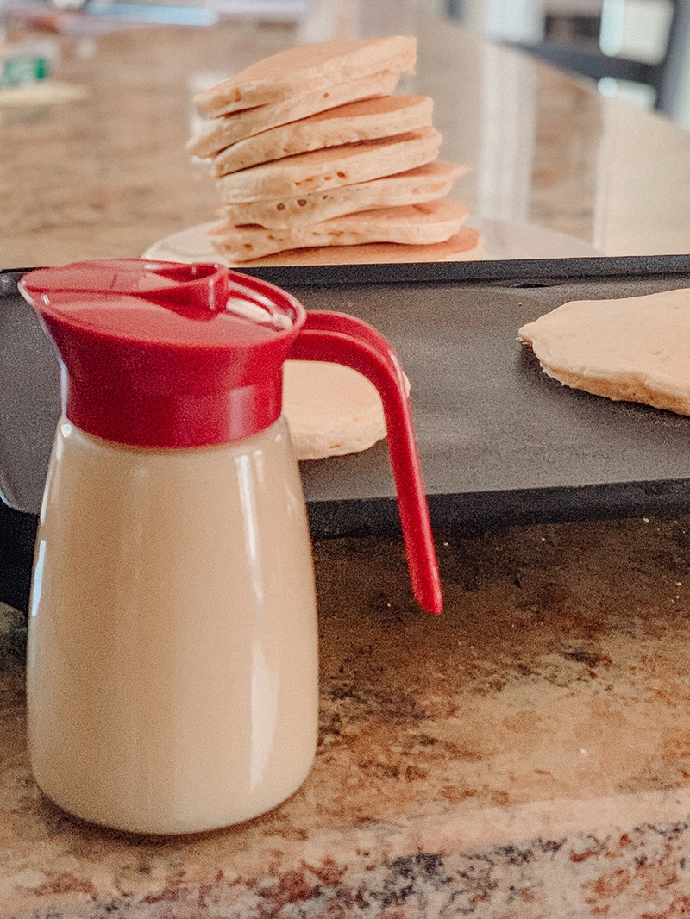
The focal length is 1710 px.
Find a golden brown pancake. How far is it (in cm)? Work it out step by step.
Position in the image: (329, 130)
Edges: (210, 162), (431, 103)
Apparent span = √((431 - 210)² + (162 - 103)²) = 229 px
Actual span ≈ 13.3 cm
Depth = focal length × actual span / apparent span = 1710 × 13.3 / 229 = 99.3 cm
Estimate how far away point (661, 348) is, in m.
0.789
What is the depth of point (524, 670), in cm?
64.5
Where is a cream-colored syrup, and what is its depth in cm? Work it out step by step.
Position in the image: (171, 632)
Edges: (167, 831), (175, 453)
Apparent span = √((175 - 167)² + (831 - 453)²) = 378 px
Actual span ≈ 11.6 cm
Depth = focal length × actual span / apparent span = 1710 × 11.6 / 378 = 52.5 cm
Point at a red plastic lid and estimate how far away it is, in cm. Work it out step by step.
Position in the image: (166, 347)
Edges: (22, 292), (281, 372)
Apparent span = √((281 - 22)² + (372 - 292)²) = 271 px
Actual span ≈ 8.0 cm
Depth = focal length × actual span / apparent span = 1710 × 8.0 / 271 = 50.5 cm
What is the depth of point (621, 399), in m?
0.756
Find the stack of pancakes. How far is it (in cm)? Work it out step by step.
Position in the image: (331, 160)
Edges: (196, 105), (480, 237)
Apparent span = √((480 - 196)² + (237 - 105)²) = 313 px
Actual span ≈ 18.4 cm
Depth = focal length × actual span / apparent span = 1710 × 18.4 / 313 = 100.5 cm
